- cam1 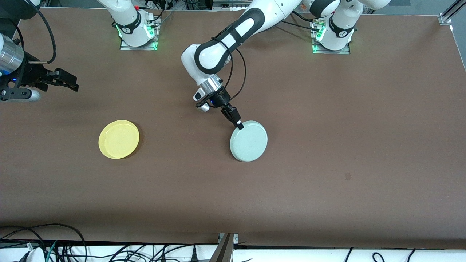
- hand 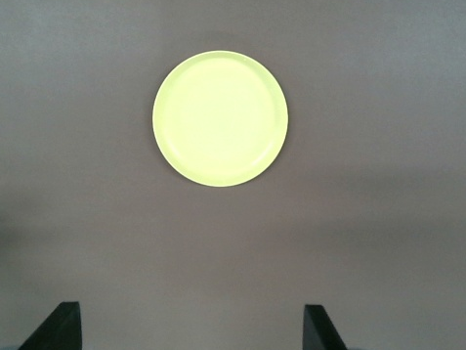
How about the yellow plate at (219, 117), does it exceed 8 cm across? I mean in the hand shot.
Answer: Yep
